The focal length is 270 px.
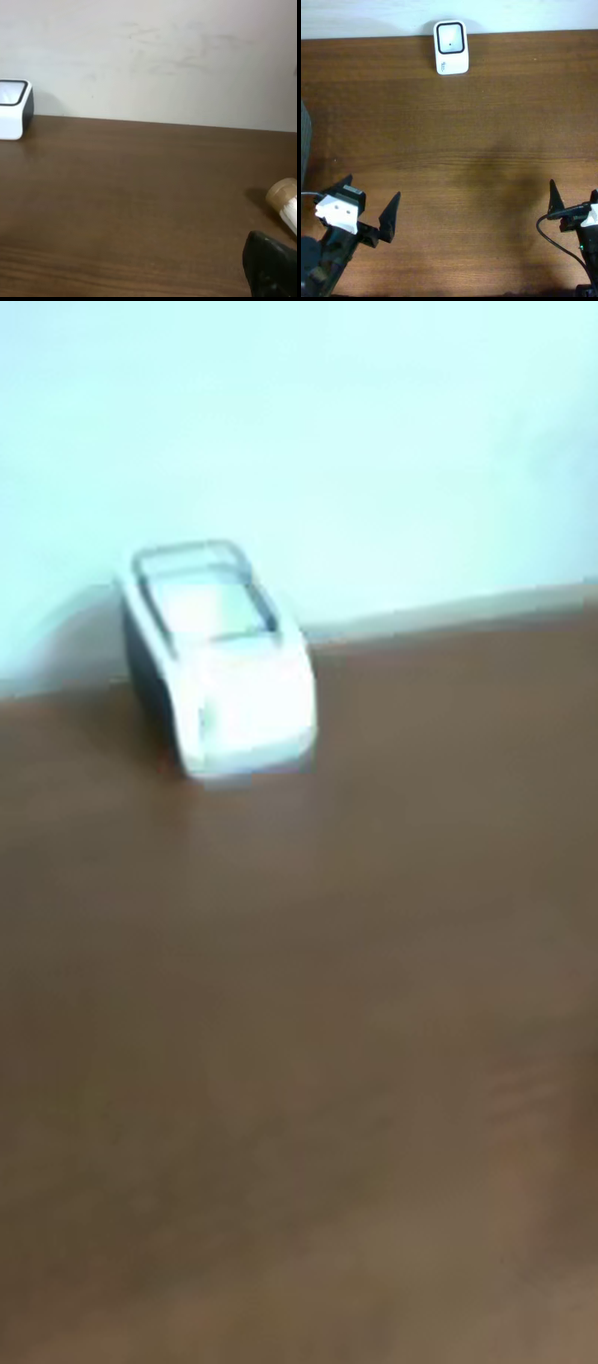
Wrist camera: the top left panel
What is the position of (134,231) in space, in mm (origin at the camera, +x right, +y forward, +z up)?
(-18, 335, -103)

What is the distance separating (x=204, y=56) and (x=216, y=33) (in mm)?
48

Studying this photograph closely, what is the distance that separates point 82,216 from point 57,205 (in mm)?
41

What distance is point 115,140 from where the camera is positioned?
0.54 metres

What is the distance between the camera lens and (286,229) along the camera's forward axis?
377 millimetres

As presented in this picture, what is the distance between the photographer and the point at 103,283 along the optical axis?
26.7 centimetres

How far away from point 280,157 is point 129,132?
0.962ft

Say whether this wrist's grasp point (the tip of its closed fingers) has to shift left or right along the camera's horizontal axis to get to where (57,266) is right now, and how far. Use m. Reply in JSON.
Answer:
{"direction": "left", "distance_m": 0.081}

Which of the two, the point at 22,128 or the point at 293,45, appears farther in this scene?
the point at 293,45

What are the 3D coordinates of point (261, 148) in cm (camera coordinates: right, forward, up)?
(22.1, 57.7, -0.1)

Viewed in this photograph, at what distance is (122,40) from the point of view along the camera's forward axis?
551 mm

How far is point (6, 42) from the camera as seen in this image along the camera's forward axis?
534 millimetres

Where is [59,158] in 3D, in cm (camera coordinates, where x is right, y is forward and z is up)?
(-15.7, 45.8, -1.8)

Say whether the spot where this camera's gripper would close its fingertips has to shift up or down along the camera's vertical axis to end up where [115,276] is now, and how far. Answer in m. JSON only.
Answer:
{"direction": "down", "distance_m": 0.099}

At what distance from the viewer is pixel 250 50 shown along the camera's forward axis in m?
0.58

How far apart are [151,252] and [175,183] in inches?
5.70

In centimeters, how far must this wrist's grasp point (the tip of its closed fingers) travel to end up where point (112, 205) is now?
28.4

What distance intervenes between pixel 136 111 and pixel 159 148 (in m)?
0.14

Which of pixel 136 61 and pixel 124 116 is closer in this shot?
pixel 136 61

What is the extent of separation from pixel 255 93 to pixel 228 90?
59mm

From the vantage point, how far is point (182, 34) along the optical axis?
1.819ft

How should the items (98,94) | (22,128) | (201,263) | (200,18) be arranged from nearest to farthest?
(201,263), (22,128), (200,18), (98,94)

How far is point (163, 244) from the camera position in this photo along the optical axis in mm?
323

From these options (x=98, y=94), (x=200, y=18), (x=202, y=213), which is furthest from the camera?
(x=98, y=94)

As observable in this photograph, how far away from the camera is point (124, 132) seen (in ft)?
1.89

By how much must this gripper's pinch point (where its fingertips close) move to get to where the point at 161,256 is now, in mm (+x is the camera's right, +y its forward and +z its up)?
(29, 215, -87)

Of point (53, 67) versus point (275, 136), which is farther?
point (275, 136)
